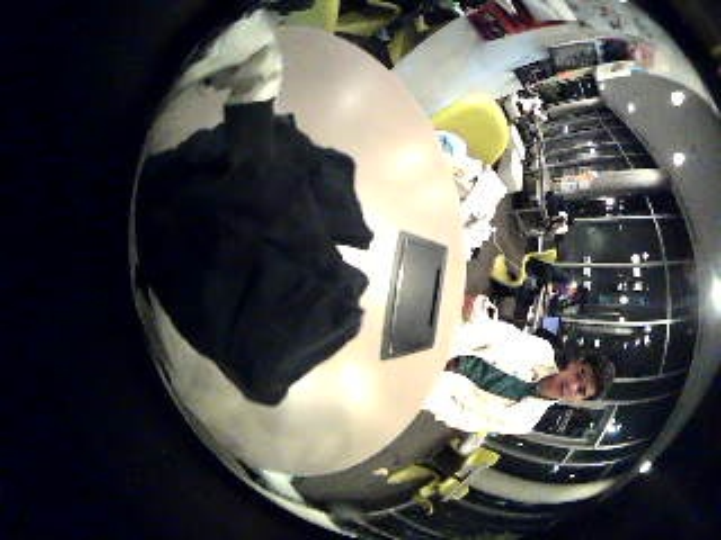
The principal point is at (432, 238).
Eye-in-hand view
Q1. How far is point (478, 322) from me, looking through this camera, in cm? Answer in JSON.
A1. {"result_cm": 70}

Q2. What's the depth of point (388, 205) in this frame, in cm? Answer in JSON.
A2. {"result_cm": 28}

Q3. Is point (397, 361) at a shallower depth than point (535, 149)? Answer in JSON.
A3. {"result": true}

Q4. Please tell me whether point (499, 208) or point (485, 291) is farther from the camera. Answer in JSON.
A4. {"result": "point (499, 208)"}

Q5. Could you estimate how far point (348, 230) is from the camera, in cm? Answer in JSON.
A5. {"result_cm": 21}

